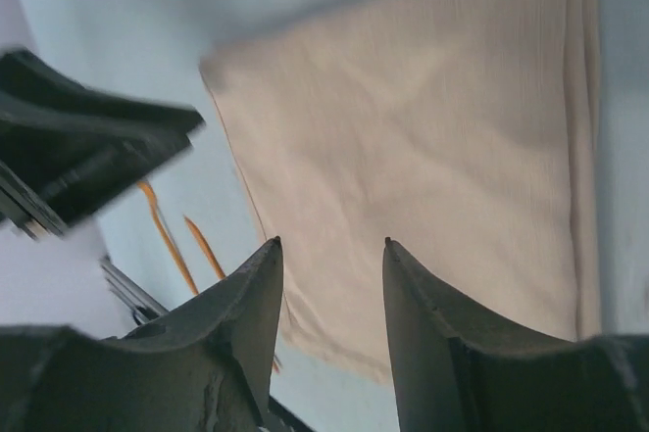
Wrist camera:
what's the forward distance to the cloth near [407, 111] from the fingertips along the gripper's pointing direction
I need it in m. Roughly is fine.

0.08 metres

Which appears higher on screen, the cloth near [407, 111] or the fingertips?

the cloth near [407, 111]

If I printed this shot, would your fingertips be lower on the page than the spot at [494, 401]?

no

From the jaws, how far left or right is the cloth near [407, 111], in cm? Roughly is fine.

4 centimetres right

